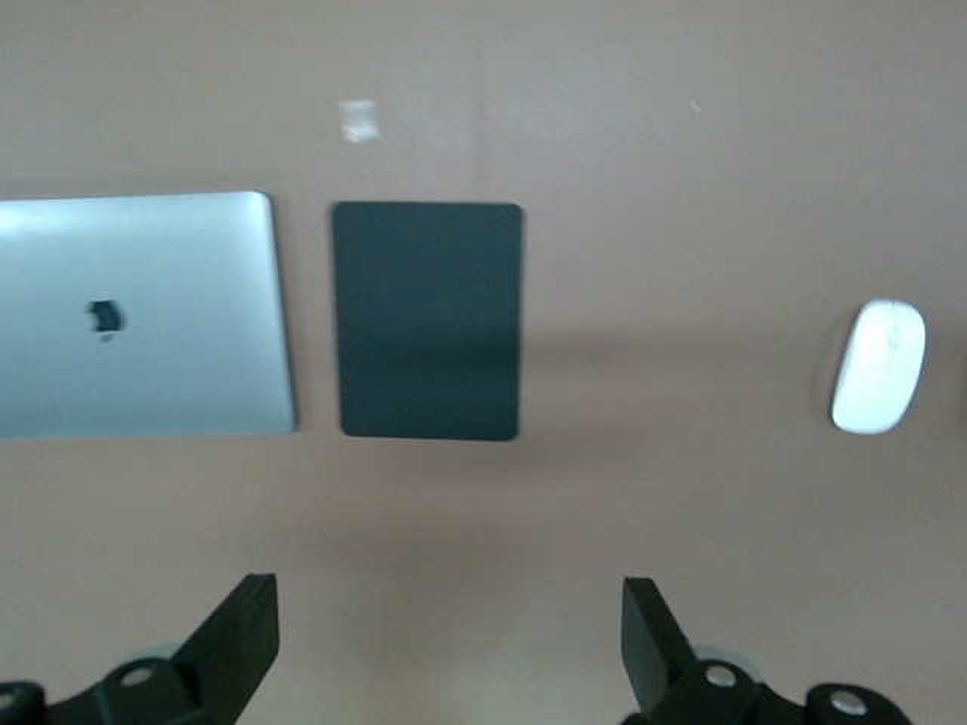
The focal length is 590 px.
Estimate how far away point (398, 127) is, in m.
0.469
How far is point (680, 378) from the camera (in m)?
0.511
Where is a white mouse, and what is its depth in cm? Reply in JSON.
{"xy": [887, 340], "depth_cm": 47.6}
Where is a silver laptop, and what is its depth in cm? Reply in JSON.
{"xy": [142, 328], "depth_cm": 50.6}
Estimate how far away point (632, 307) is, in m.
0.497
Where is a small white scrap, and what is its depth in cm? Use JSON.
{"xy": [357, 114], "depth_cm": 46.7}
